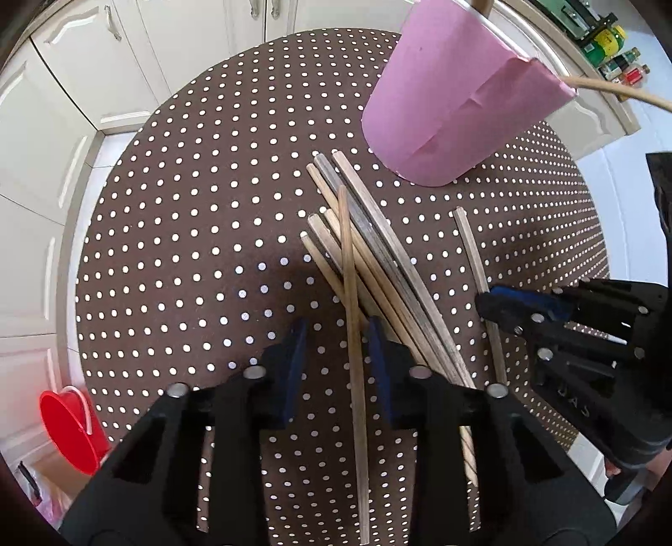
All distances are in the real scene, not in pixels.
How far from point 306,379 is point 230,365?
3.9cm

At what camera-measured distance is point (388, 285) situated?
131mm

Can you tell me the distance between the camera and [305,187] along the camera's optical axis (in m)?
0.134

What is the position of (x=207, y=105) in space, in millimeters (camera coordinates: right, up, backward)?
(-84, 100, -130)

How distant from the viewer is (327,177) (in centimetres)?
13.5

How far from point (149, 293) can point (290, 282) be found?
0.078 metres

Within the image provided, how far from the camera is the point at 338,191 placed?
0.134 metres

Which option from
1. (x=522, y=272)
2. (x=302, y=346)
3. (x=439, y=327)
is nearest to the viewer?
(x=302, y=346)

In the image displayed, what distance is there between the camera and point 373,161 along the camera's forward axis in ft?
0.477

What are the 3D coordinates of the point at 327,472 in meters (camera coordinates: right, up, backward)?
(-0.006, -0.123, -0.112)

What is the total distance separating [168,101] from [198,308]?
0.141 metres

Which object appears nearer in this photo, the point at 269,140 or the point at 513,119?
the point at 513,119

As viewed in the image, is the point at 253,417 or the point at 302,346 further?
the point at 302,346

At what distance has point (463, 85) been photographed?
0.073 meters

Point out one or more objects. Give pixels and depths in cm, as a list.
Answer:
- counter (189, 209): 12.0 cm
- slanted stick (348, 261): 12.8 cm
- cup (454, 105): 8.4 cm

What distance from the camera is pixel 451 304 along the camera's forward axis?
0.141 metres

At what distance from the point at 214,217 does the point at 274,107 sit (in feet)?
0.258

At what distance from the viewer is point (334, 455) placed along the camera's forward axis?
0.377 feet
